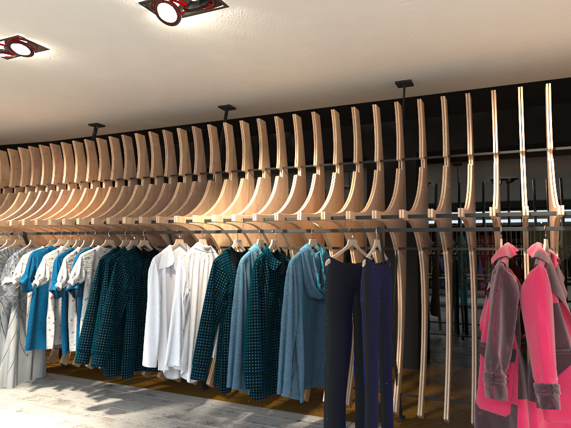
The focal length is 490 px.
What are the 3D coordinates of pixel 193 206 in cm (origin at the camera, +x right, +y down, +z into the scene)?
(-90, 1, 484)

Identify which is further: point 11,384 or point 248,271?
point 11,384

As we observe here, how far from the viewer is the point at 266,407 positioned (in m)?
4.12

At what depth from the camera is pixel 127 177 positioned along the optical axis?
17.4 feet

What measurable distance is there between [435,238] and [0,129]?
18.3 feet

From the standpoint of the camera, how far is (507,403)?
2.81 m

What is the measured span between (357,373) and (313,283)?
686 mm

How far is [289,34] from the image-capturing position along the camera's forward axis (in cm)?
345

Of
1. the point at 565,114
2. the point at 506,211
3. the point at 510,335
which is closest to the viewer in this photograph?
the point at 510,335

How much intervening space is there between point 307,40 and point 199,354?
2349mm

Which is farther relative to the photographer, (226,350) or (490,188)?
(490,188)

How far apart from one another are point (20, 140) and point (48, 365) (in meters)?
3.14

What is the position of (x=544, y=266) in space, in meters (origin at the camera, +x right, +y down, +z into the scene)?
(1.47, 0.35, 2.82)

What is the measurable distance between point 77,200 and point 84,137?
1865 millimetres

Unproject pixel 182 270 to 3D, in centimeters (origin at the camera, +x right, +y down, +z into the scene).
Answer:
(-78, 49, 375)

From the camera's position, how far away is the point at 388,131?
238 inches

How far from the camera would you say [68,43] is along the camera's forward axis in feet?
12.0

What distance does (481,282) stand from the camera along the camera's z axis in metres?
5.78

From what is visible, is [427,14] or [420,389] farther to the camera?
[420,389]

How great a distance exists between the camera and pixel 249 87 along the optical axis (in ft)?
14.9

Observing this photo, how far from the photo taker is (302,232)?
3665 mm

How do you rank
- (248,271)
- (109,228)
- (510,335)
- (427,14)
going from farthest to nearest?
1. (109,228)
2. (248,271)
3. (427,14)
4. (510,335)

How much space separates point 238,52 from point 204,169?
1.57m
